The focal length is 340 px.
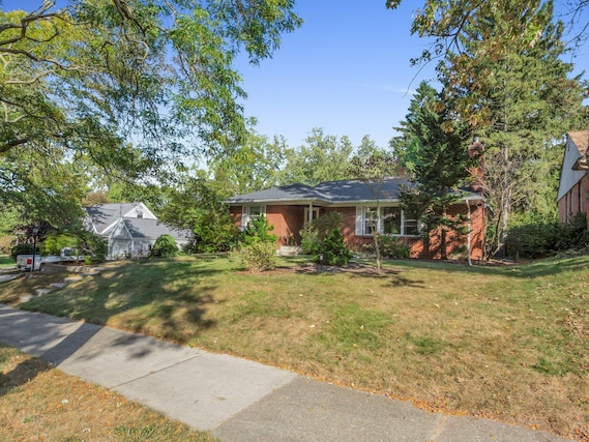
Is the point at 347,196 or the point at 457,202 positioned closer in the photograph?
the point at 457,202

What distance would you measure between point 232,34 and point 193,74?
1.12 m

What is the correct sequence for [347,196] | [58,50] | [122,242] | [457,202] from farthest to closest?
1. [122,242]
2. [347,196]
3. [457,202]
4. [58,50]

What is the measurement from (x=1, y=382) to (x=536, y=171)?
1119 inches

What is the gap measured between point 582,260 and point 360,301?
8055 mm

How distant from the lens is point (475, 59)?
6266 millimetres

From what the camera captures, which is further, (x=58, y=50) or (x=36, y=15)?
(x=58, y=50)

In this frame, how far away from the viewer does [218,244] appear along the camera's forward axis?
18.4 metres

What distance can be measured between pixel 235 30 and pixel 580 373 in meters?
7.68

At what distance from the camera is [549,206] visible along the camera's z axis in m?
28.9

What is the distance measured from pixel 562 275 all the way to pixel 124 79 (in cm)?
1107

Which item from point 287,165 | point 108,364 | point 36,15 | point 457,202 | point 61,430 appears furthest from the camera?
point 287,165

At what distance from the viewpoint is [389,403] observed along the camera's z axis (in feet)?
12.0

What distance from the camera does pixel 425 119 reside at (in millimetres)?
15403

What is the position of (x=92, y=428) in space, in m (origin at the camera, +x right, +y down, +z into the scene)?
(-1.87, 1.91, 3.22)

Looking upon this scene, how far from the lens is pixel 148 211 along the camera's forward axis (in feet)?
106

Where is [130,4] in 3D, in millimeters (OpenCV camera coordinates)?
(-3096, -4098, 6577)

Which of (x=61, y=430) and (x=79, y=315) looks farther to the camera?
(x=79, y=315)

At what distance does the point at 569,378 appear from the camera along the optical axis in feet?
12.3

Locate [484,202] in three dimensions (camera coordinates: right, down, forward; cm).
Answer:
(877, -86, 1571)

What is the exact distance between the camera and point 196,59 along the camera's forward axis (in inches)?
258

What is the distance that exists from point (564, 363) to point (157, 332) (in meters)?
6.11

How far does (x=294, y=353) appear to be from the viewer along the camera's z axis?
16.3 feet
